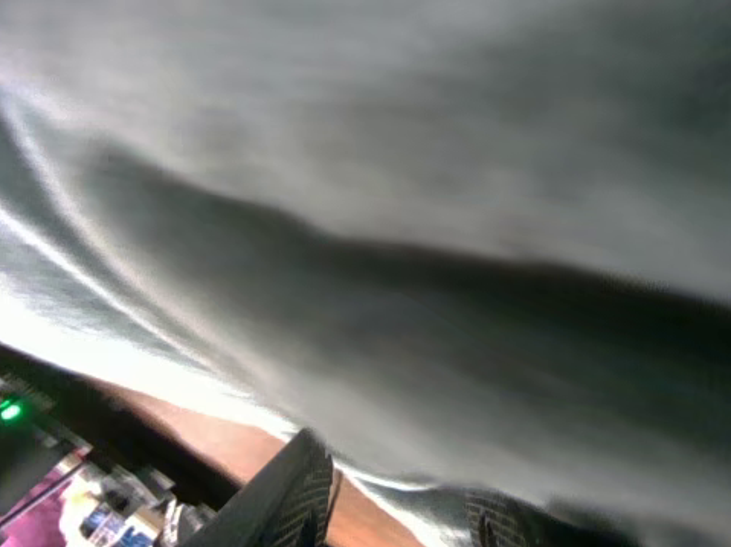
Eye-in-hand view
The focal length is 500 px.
left or right the grey garment seen at (487, 221)	right
gripper-frame up/down to the grey garment seen at (487, 221) (inches; positive means down)	-2.0
